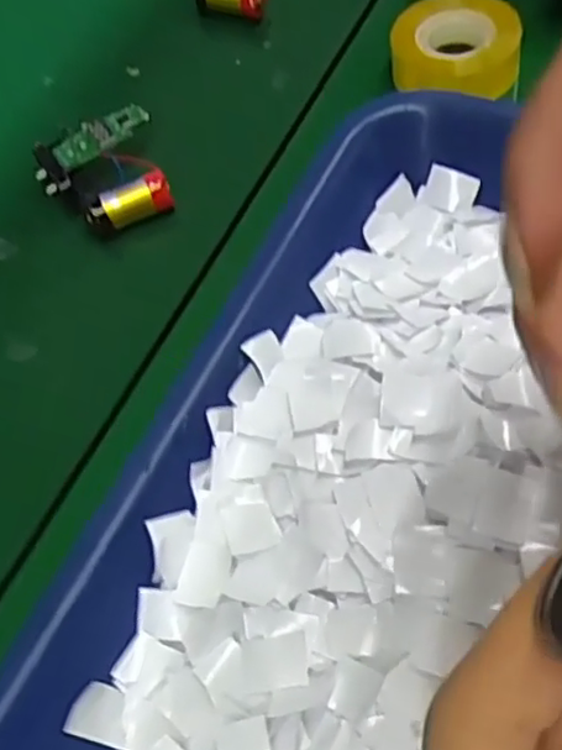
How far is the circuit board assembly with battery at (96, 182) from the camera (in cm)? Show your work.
Opposite edges: (34, 160), (149, 116)
Physical size ≈ 5.4 cm
Size in pixels = √((149 − 34)² + (160 − 116)²) = 123 px
Focal length ≈ 750 px
Depth = focal length × physical size / size in pixels = 750 × 5.4 / 123 = 32.9 cm
